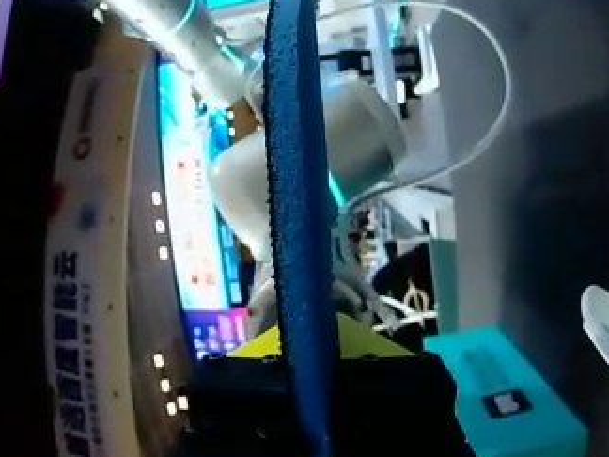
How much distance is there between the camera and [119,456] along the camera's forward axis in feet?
16.818

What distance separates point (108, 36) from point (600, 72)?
6208 millimetres

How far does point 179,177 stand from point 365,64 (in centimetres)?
391.7

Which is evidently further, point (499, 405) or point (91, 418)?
point (91, 418)

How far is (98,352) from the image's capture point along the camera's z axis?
514.0cm

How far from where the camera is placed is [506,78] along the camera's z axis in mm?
471

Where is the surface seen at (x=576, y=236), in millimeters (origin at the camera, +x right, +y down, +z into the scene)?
(292, 20, 360)

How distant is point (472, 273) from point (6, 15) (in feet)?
8.447

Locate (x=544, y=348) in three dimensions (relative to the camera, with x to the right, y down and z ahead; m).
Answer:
(0.319, 0.177, 0.455)

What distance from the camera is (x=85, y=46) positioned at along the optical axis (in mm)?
4879

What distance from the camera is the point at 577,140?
0.327 meters

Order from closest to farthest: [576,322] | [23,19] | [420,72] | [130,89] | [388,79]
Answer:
[576,322], [388,79], [420,72], [23,19], [130,89]

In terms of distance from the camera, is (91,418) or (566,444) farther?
(91,418)

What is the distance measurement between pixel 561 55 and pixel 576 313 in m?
0.285

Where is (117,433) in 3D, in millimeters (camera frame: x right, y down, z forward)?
(-2860, 3275, 5092)

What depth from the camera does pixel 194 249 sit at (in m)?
6.268

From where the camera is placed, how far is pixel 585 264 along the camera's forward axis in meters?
0.343

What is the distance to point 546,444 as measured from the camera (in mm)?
323

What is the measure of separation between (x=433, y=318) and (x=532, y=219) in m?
1.189

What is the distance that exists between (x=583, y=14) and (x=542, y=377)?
17.94 inches

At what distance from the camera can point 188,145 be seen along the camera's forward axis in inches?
231.98

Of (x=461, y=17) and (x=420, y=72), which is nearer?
(x=461, y=17)

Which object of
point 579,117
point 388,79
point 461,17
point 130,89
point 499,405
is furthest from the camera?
point 130,89
